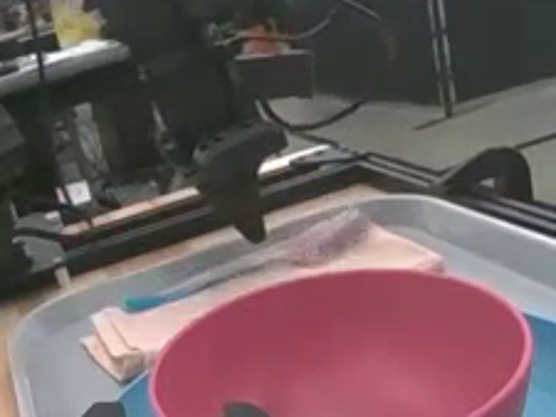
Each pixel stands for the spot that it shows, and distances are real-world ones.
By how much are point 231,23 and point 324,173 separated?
327mm

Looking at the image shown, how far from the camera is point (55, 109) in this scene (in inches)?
48.87

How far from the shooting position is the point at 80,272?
2.460ft

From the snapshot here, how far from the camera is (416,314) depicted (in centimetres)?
38.9

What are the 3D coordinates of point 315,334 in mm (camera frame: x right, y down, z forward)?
(16, 62, 400)

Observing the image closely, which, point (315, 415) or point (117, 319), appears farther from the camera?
point (117, 319)

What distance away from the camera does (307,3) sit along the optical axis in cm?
52.7

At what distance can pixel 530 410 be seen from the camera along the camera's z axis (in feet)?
1.318

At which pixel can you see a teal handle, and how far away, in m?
(151, 302), 0.630 m

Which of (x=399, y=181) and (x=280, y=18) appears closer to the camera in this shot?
(x=280, y=18)

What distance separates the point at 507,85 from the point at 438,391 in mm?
3910

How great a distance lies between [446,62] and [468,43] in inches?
4.84

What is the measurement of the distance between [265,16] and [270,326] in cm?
22.4

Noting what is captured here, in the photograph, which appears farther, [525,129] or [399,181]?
[525,129]

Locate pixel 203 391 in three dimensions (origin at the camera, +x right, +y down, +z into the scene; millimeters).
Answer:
(-34, 84, 364)

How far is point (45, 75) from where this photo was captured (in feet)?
3.992

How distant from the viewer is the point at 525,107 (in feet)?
12.954

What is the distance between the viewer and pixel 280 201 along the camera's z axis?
83.0cm
